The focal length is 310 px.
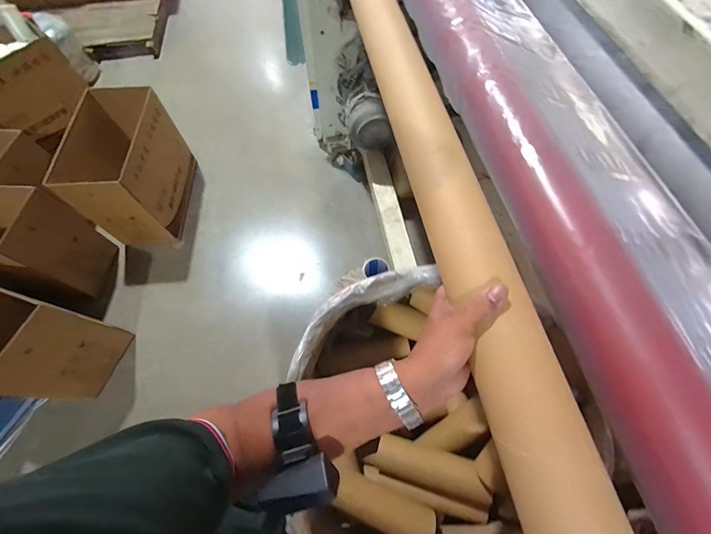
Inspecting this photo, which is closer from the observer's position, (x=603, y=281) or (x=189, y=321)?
(x=603, y=281)

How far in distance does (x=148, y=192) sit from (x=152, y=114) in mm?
339

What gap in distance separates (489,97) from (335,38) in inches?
46.02

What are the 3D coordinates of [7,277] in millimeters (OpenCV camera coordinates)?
(-1475, 45, 1319)

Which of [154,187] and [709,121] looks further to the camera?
[154,187]

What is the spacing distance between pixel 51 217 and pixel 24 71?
95.3 centimetres

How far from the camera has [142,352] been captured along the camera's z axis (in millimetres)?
1375

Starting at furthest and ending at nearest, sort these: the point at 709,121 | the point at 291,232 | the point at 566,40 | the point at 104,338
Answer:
the point at 291,232
the point at 104,338
the point at 566,40
the point at 709,121

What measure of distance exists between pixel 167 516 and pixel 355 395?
0.17 m

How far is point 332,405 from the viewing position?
309 mm

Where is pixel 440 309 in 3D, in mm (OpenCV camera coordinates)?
(95, 47, 346)

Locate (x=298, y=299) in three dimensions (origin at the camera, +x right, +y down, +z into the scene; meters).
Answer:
(-0.273, 0.154, 1.498)

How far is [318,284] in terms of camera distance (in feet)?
5.02

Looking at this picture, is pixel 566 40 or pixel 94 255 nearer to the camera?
pixel 566 40

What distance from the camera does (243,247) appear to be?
154.9cm

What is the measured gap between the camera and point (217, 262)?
4.957 feet

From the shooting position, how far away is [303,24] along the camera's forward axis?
1273 millimetres

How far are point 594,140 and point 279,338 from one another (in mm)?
1323

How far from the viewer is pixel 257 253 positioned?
5.071 ft

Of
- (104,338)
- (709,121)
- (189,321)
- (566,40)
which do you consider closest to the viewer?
(709,121)

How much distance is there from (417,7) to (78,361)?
156.6cm

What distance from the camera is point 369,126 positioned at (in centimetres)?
136.3

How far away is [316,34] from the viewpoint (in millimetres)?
1315
